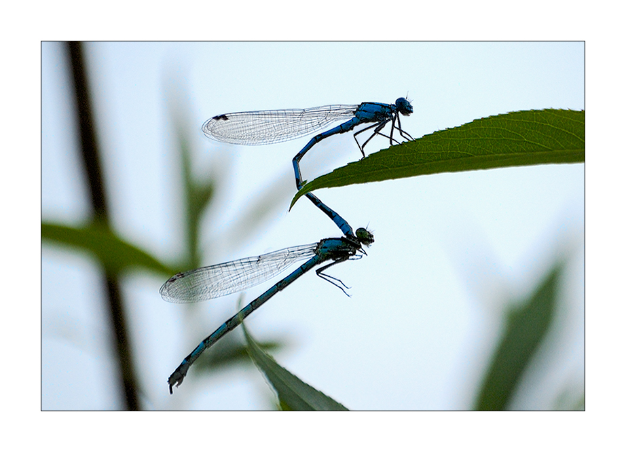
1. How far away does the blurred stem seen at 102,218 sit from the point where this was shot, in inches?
4.7 inches, roughly.
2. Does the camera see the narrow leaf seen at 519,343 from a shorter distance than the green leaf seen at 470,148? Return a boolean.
False
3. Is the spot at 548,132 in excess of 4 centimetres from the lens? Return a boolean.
True
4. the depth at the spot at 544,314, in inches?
I'd say 4.5 inches.
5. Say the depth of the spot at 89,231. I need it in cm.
12.1 centimetres, roughly.
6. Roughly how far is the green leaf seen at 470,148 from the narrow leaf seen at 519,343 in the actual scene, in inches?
Close to 1.6 inches.
